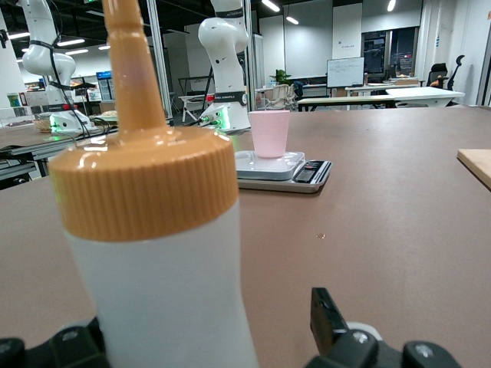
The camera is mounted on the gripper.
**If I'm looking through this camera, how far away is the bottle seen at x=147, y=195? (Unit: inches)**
Roughly 2.7 in from the viewpoint.

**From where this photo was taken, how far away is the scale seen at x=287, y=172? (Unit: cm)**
48.0 cm from the camera.

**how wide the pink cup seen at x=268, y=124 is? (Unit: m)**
Close to 0.066 m.

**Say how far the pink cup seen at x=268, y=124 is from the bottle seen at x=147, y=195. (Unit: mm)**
486 mm

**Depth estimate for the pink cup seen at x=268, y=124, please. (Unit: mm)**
Depth: 537 mm.

